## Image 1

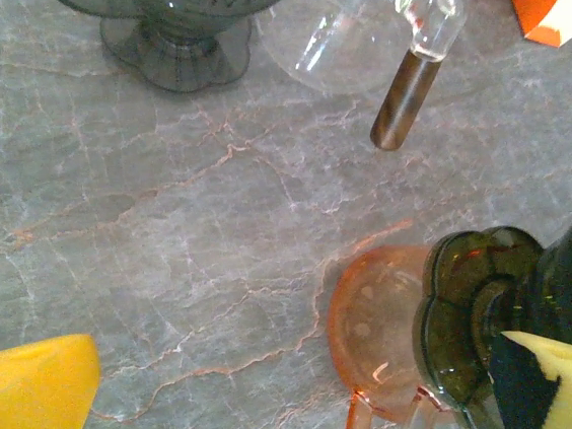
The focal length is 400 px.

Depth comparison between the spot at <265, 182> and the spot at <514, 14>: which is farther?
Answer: the spot at <514, 14>
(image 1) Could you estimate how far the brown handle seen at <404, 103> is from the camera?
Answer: 23.1 centimetres
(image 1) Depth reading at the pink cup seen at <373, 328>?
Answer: 24.8 centimetres
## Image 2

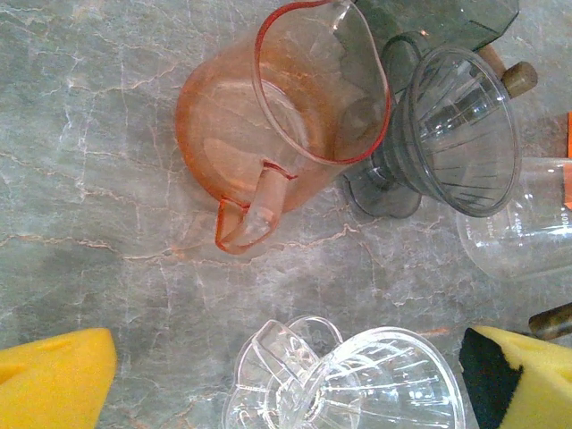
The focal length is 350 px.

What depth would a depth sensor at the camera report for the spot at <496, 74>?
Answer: 23.4 centimetres
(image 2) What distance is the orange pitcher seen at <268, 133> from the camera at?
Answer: 14.8 centimetres
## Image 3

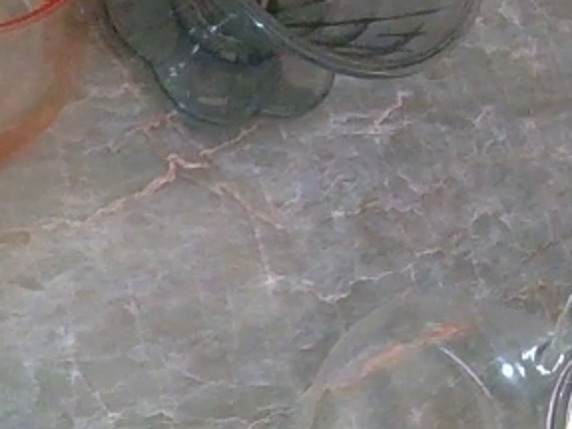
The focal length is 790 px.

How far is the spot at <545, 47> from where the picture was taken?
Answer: 37.3 centimetres
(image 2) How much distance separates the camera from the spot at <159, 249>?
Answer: 19.7 centimetres
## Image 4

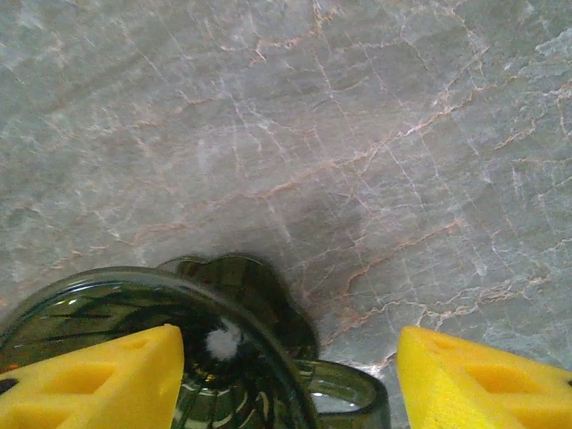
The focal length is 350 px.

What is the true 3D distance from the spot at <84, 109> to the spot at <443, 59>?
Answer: 18.2 centimetres
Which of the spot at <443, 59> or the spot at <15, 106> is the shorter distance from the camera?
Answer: the spot at <443, 59>
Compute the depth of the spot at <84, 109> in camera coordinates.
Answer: 18.3 centimetres
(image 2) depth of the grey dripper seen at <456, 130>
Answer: 25.3 centimetres
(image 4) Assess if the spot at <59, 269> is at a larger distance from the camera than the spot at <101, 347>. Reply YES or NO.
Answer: YES
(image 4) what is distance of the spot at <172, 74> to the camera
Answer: 17.7 centimetres
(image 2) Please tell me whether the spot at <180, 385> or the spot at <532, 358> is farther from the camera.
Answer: the spot at <180, 385>
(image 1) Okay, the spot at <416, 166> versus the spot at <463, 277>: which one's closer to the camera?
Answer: the spot at <463, 277>
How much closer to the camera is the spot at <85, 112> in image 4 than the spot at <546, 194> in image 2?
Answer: 22.3 centimetres
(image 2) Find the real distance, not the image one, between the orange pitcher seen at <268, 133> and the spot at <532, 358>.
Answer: 11.5 centimetres
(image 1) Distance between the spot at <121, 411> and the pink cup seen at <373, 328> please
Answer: 14.7 centimetres
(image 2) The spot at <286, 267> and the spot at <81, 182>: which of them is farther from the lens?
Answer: the spot at <286, 267>
